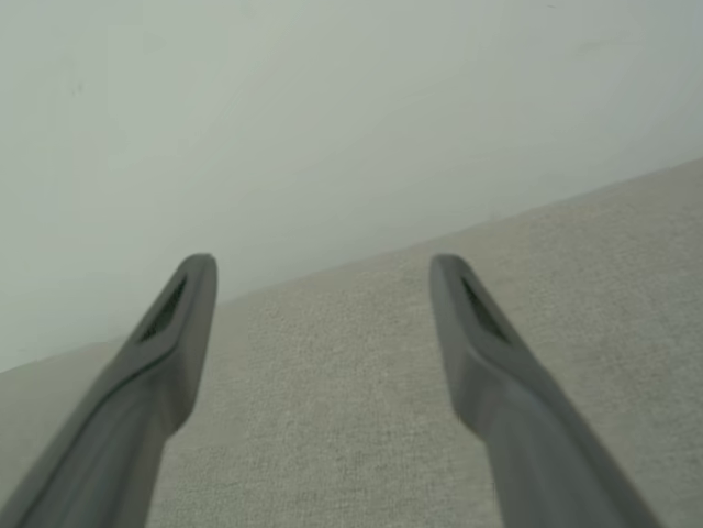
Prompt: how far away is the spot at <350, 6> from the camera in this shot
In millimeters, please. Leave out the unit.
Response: 544

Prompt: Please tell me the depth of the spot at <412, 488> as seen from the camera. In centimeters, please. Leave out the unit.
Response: 26.7

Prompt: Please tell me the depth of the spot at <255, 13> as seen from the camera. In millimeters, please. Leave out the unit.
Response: 554

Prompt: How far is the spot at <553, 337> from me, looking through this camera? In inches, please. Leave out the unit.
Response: 12.4

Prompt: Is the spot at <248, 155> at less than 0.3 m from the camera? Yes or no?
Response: No

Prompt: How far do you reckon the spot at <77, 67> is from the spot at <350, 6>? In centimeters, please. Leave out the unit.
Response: 32.9

